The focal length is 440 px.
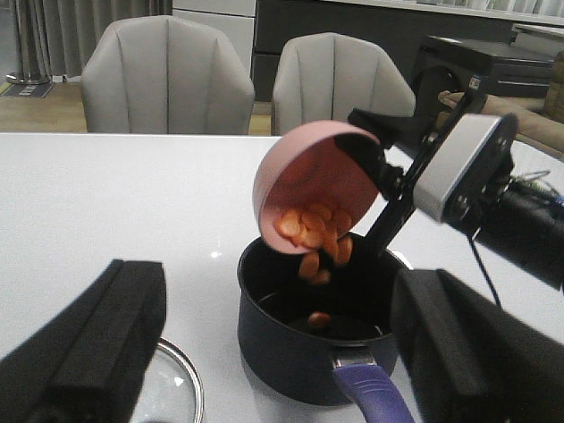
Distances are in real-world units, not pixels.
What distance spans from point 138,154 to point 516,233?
66.2 cm

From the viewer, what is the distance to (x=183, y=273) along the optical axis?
52.4cm

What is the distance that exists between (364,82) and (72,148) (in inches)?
37.11

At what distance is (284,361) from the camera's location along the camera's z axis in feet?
1.216

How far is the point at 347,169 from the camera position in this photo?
0.414 meters

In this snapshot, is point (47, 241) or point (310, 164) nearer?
point (310, 164)

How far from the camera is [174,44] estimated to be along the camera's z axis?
4.216 ft

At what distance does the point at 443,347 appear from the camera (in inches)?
3.36

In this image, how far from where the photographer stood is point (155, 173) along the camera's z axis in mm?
741

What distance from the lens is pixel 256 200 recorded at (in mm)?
376

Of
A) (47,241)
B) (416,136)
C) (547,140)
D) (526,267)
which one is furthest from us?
(547,140)

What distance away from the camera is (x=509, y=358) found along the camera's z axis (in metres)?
0.075

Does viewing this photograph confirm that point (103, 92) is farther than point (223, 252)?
Yes

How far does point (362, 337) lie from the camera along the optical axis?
45.2 cm

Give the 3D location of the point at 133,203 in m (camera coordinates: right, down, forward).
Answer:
(-0.220, -0.012, 0.652)

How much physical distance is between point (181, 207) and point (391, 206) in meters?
0.386

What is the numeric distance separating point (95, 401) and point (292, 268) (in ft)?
1.379

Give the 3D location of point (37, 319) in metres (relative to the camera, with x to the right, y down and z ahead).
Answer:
(-0.242, 0.107, 0.442)

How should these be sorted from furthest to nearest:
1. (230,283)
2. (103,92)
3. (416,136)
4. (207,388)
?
(103,92)
(230,283)
(207,388)
(416,136)

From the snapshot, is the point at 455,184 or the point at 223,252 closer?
the point at 455,184

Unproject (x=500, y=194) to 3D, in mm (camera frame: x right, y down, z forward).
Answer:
(156, -12, 315)

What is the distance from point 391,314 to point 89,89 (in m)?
1.208

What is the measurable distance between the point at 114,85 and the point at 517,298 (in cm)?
109.2
